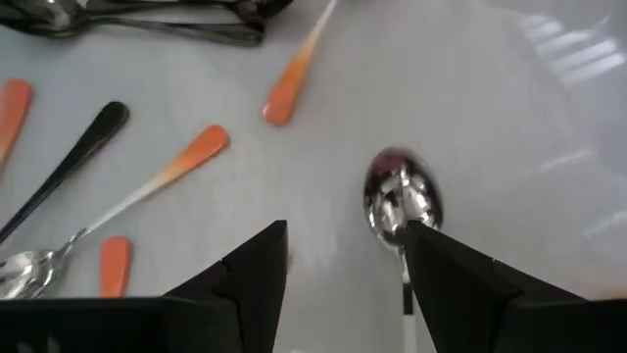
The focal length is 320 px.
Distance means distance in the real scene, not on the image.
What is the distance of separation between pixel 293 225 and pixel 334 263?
0.03m

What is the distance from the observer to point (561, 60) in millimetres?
199

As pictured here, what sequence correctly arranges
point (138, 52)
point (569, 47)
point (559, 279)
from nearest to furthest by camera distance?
point (559, 279), point (569, 47), point (138, 52)

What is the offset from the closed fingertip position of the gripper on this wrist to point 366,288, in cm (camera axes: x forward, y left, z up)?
(5.7, -1.6, -3.8)

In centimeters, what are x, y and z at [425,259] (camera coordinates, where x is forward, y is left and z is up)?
(8.7, -3.0, -2.2)

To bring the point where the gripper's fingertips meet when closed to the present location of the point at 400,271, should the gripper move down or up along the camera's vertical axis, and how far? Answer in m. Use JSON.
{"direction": "down", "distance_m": 0.029}

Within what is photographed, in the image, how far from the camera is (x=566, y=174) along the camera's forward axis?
0.580ft

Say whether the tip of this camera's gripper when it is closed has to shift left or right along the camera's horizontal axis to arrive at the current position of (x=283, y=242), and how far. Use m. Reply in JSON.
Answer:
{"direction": "left", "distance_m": 0.020}

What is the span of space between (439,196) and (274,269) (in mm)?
122

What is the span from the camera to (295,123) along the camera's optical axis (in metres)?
0.20

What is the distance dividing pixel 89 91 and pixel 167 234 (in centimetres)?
12.1

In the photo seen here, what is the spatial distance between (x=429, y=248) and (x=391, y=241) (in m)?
0.09

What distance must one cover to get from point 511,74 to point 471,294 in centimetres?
18.4

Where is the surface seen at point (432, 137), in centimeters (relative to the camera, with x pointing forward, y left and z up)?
(18.9, -6.9, 2.5)

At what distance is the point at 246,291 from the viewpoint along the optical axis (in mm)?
63

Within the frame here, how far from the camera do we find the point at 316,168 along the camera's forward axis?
0.19 m

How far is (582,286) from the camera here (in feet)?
0.52

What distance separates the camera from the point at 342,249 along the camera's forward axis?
6.81 inches

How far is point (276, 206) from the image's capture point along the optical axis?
0.600 feet

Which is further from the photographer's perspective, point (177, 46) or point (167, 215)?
point (177, 46)

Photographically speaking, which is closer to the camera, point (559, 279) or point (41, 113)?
point (559, 279)

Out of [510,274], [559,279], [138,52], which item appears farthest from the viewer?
[138,52]

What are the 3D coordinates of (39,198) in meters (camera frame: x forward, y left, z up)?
(0.191, 0.169, -0.012)

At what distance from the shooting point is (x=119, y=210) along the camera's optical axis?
0.617ft

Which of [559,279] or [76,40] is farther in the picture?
[76,40]

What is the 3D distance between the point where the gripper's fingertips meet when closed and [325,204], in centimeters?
7.2
